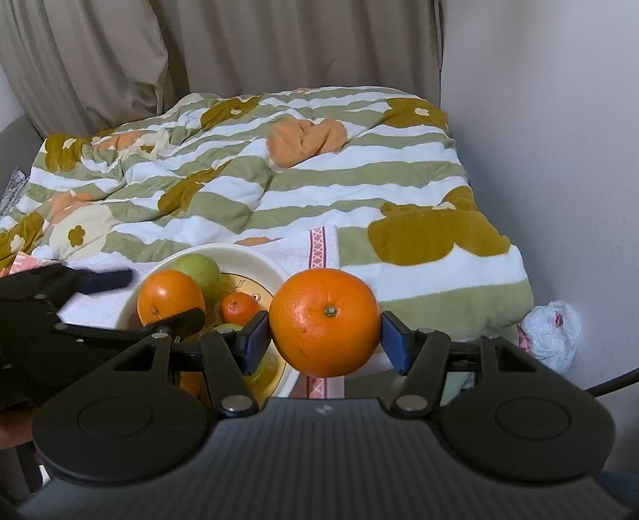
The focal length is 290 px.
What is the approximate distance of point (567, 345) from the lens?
1.393 feet

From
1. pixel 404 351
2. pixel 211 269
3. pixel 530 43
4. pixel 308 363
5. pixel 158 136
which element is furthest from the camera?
pixel 158 136

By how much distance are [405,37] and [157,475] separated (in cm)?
137.9

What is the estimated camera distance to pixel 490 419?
0.046 meters

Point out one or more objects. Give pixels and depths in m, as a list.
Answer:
- pink-trimmed white cloth [318,247]: 0.326 m
- green-and-white striped quilt [279,188]: 0.710 m
- plate [255,260]: 0.281 m
- white wall [558,160]: 0.461 m
- small mandarin [239,308]: 0.246 m
- white plastic bag [553,334]: 0.454 m

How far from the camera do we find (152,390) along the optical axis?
2.17 inches

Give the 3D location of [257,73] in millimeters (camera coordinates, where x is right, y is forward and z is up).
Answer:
(-290, 1145, 766)

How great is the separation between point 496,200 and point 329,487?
3.000 ft

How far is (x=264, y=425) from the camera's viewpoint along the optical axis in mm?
49

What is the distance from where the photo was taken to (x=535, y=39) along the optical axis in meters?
0.404

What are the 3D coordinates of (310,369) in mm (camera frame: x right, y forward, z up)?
(-6, 122, -53)

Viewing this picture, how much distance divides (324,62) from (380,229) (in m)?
0.991

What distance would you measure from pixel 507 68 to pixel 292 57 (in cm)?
87.7

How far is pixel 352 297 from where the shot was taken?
128mm

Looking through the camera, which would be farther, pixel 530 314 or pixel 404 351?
pixel 530 314

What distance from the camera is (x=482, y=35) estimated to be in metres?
0.609

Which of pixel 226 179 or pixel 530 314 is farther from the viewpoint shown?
pixel 226 179

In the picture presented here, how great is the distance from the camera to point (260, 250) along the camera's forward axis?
0.334 metres
